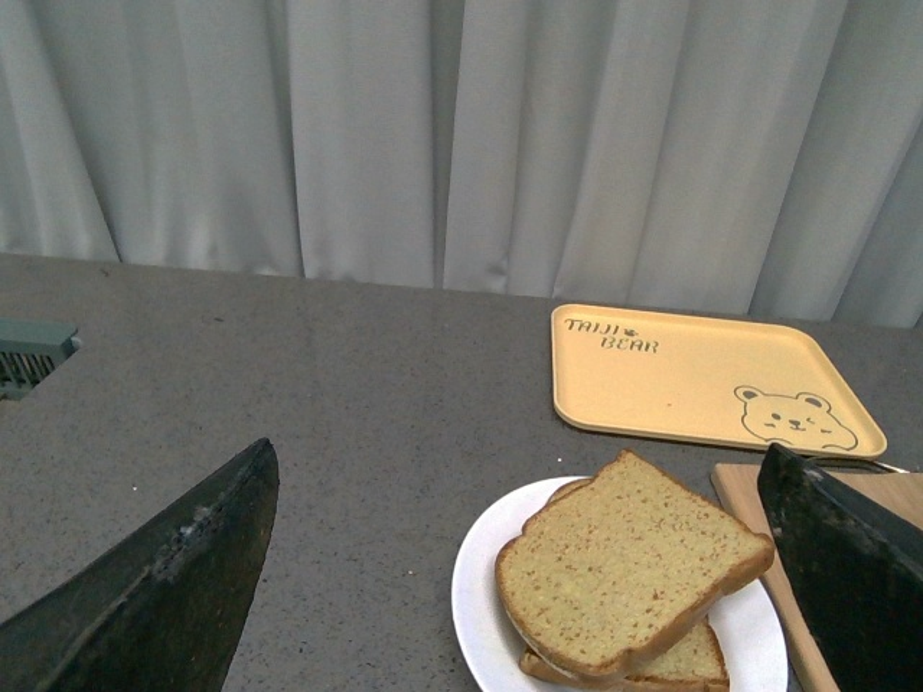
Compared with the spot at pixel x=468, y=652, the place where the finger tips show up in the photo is higher.
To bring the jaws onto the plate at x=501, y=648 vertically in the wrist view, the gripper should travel 0.248 m down.
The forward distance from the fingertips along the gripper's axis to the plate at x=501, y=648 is 0.124 m.
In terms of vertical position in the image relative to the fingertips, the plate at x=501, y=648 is further down.
